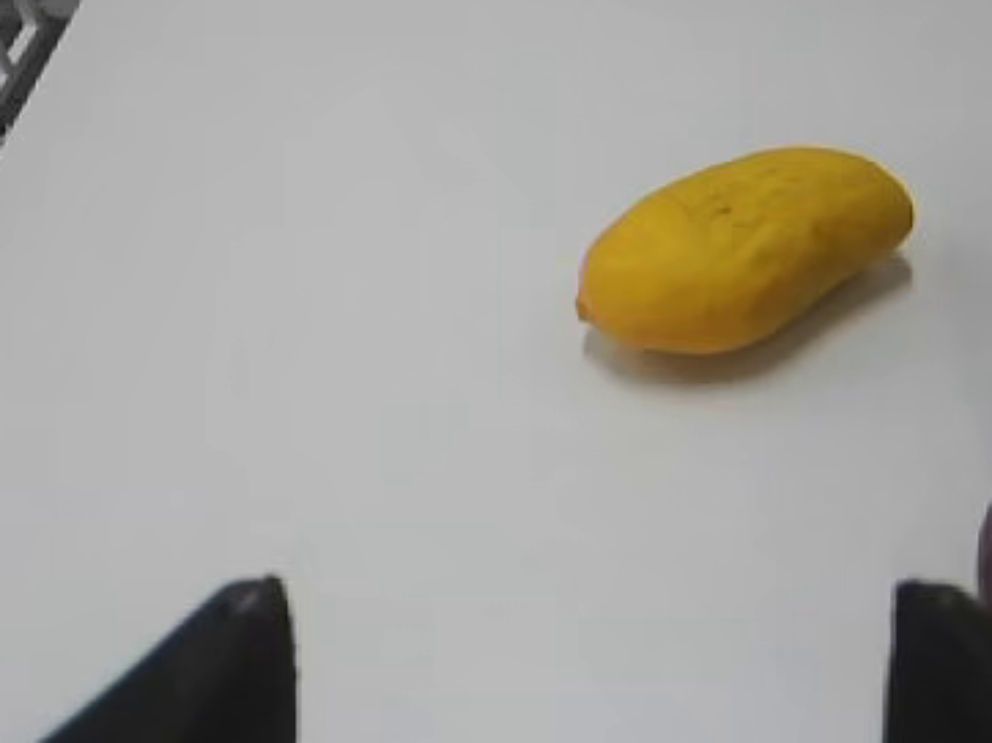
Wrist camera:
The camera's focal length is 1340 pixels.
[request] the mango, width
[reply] 2.4 inches
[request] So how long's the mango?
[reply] 4.5 inches
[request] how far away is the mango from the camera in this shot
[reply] 17.2 inches
